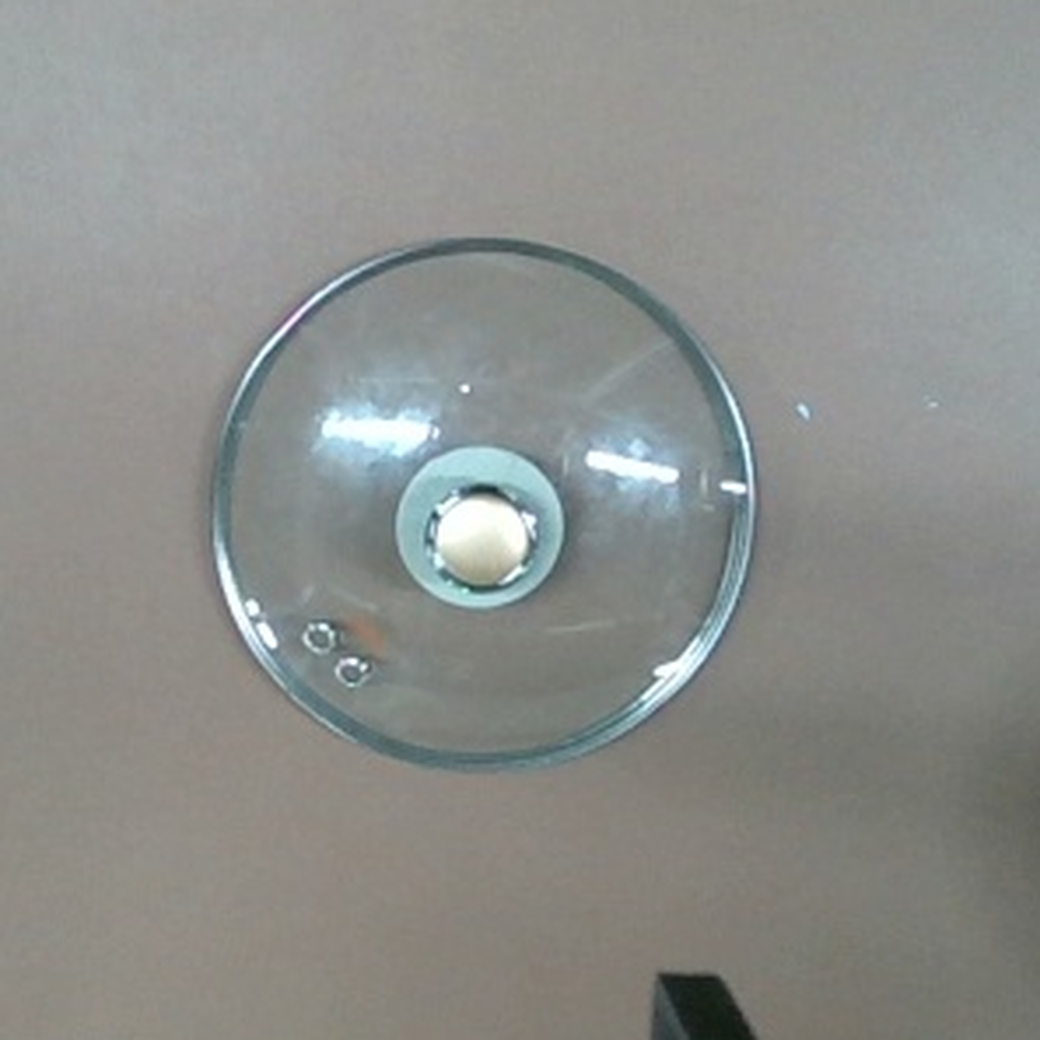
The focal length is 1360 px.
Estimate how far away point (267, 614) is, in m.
0.627
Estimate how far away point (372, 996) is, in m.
0.658
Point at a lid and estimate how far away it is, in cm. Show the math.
Position in the image: (481, 481)
Edge pixels: (215, 502), (751, 502)
Size in pixels = 751 − 215 = 536 px
True size ≈ 24.0 cm
Distance from the camera = focal length × true size / size in pixels = 1360 × 24.0 / 536 = 60.9 cm
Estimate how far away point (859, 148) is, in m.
0.576
